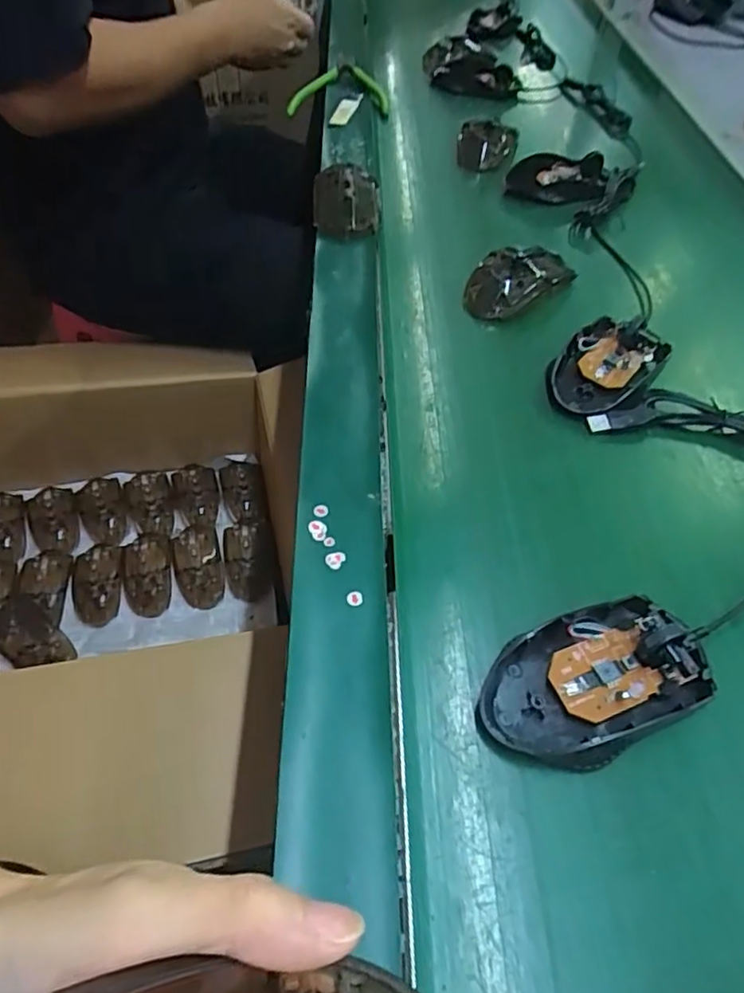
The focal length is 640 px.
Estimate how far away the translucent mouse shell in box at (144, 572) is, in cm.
80.8
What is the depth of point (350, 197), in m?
0.56
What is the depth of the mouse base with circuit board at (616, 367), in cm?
45.2
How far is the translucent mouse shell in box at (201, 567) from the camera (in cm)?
82.4
